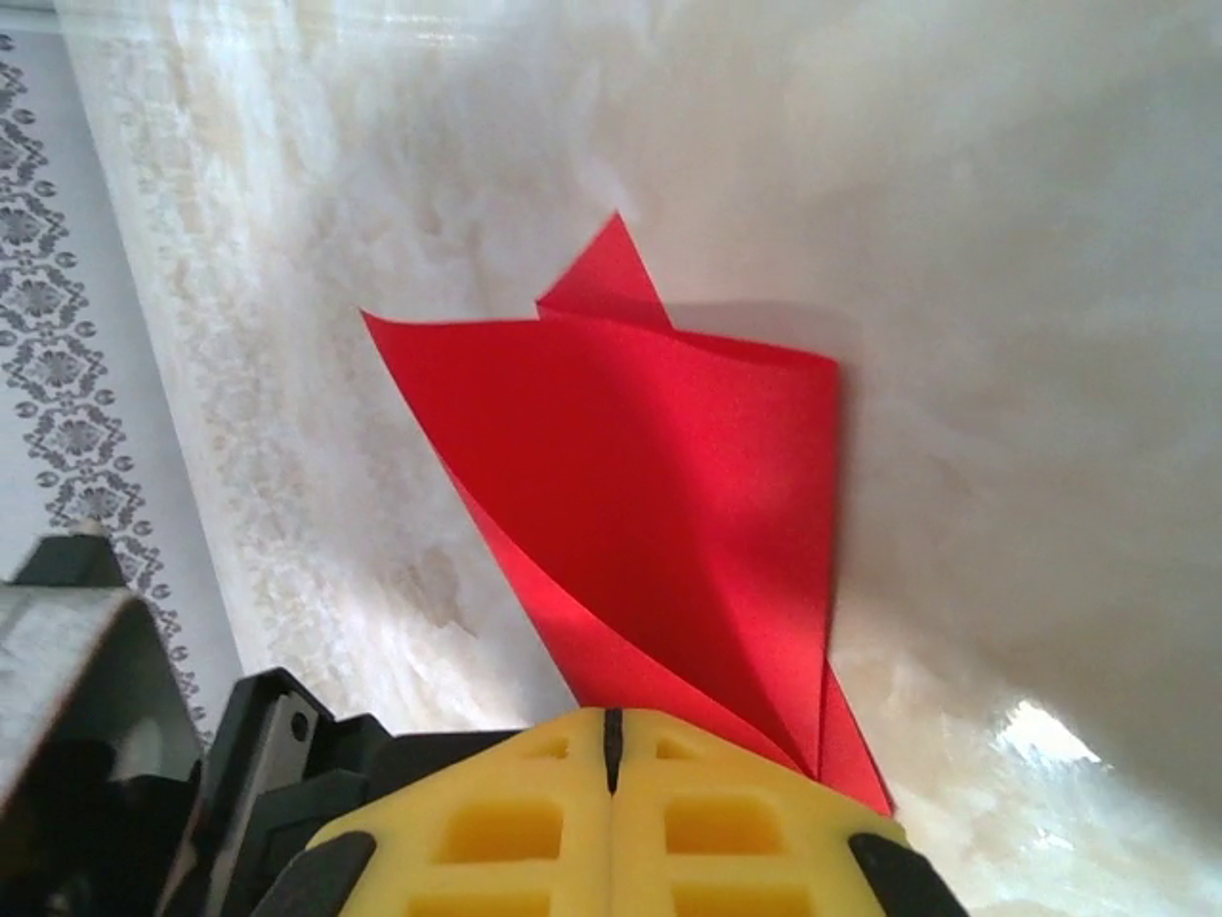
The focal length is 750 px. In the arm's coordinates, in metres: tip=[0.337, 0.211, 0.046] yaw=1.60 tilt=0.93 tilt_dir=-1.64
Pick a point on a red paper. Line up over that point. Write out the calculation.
Red paper: pixel (642, 467)
Going straight down, the gripper lands at: (795, 653)
Gap right in the picture ≈ -0.032 m
Gap up in the picture ≈ 0.020 m
Picture right, in the arm's axes = (cos(yaw), sin(yaw)) = (cos(1.60), sin(1.60)) = (-0.029, 1.000)
Picture up, in the arm's axes = (-sin(yaw), cos(yaw)) = (-1.000, -0.029)
Move = gap right × picture right + gap up × picture up = -0.032 × (-0.029, 1.000) + 0.020 × (-1.000, -0.029) = (-0.019, -0.033) m
New position = tip + move = (0.337, 0.211) + (-0.019, -0.033) = (0.318, 0.178) m
Distance to move = √((-0.019)² + (-0.033)²) = 0.038 m
Lined up before moving (within 0.02 m)? 0.038 ≥ 0.02, so no
